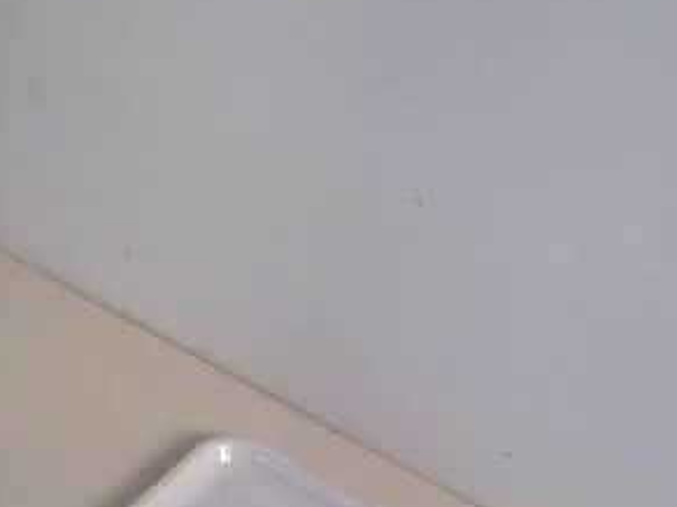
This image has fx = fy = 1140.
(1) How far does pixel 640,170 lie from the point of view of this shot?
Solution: 527 mm
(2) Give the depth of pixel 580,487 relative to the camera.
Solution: 622 mm
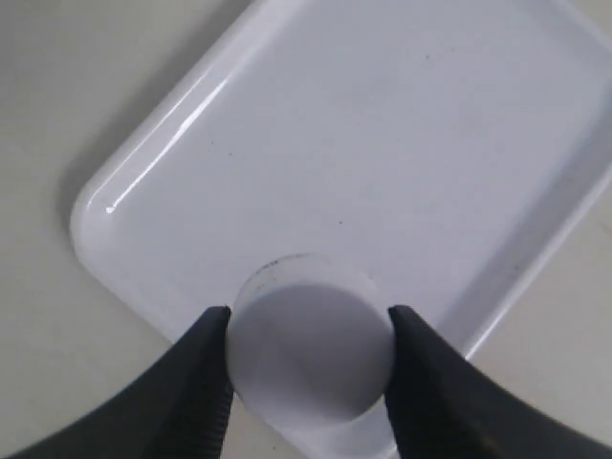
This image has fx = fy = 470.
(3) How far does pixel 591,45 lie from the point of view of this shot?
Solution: 247 mm
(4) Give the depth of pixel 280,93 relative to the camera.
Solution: 241 mm
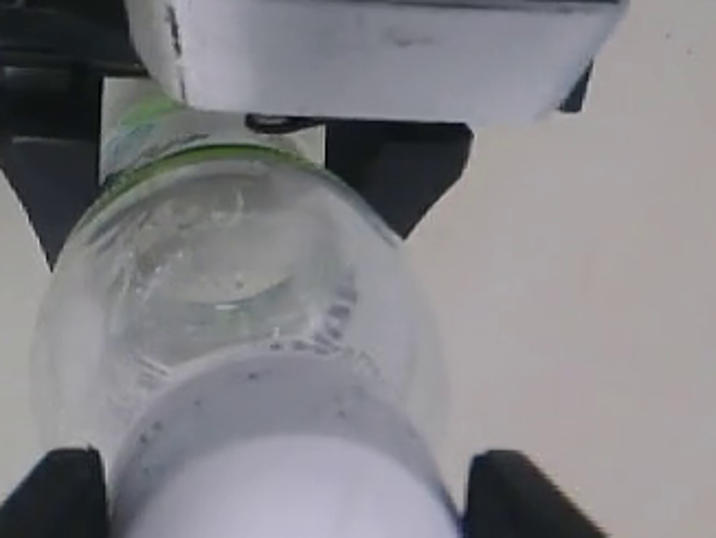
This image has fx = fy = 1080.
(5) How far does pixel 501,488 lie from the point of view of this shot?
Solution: 106 mm
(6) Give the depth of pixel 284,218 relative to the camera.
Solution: 168 mm
